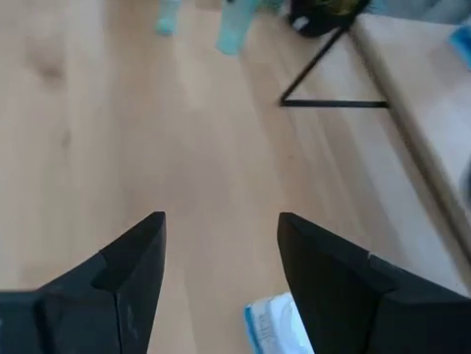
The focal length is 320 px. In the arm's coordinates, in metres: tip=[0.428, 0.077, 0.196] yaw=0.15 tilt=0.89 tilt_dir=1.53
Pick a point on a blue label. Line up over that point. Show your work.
Blue label: pixel (278, 324)
Going straight down, the gripper lands at: (147, 302)
Error right in the picture ≈ 0.095 m
Error up in the picture ≈ -0.020 m
Picture right, in the arm's axes = (cos(yaw), sin(yaw)) = (cos(0.15), sin(0.15)) = (0.989, 0.149)
Picture up, in the arm's axes = (-sin(yaw), cos(yaw)) = (-0.149, 0.989)
Move = error right × picture right + error up × picture up = 0.095 × (0.989, 0.149) + (-0.020) × (-0.149, 0.989) = (0.097, -0.006) m
Target = tip + move = (0.428, 0.077) + (0.097, -0.006) = (0.525, 0.071) m
Distance to move = √(0.097² + (-0.006)²) = 0.097 m
Already lined up (within 0.02 m)? 0.097 ≥ 0.02, so no
